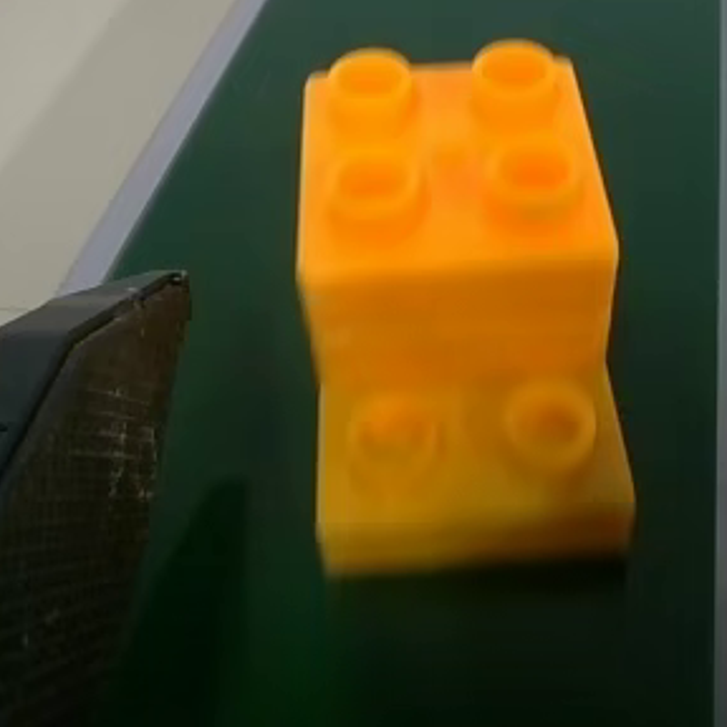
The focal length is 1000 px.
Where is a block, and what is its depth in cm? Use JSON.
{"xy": [458, 296], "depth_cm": 9.2}
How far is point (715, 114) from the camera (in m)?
0.14
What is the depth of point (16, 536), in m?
0.06
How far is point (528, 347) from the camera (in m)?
0.10
